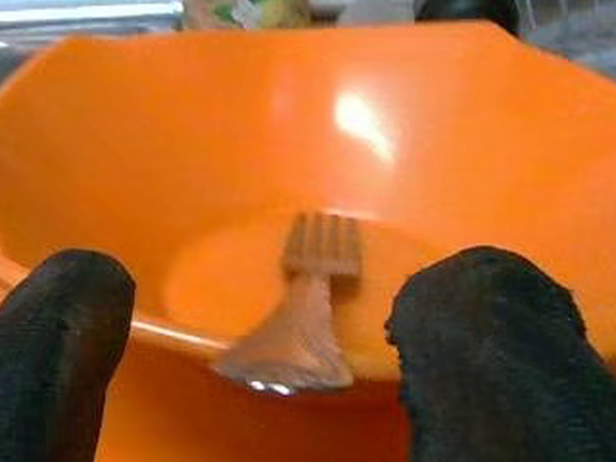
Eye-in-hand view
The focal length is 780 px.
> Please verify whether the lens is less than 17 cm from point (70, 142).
no
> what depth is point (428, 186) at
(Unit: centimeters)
26.2 cm
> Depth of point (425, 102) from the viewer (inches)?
10.7 in
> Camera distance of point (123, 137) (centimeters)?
24.8 cm
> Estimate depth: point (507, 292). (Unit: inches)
3.5 in
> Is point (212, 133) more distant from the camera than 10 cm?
yes
